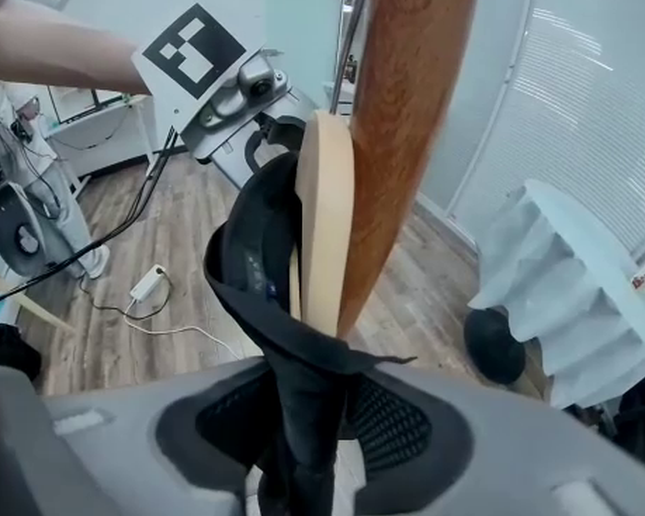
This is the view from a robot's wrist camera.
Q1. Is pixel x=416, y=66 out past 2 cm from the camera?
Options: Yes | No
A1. Yes

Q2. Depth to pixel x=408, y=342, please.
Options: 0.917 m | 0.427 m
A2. 0.917 m

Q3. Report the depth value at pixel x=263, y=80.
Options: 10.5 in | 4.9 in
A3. 4.9 in

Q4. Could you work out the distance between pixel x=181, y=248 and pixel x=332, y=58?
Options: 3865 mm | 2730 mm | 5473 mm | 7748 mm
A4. 2730 mm

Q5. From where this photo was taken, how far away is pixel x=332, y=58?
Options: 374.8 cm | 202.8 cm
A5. 202.8 cm

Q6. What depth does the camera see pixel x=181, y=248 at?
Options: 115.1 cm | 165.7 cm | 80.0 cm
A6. 115.1 cm

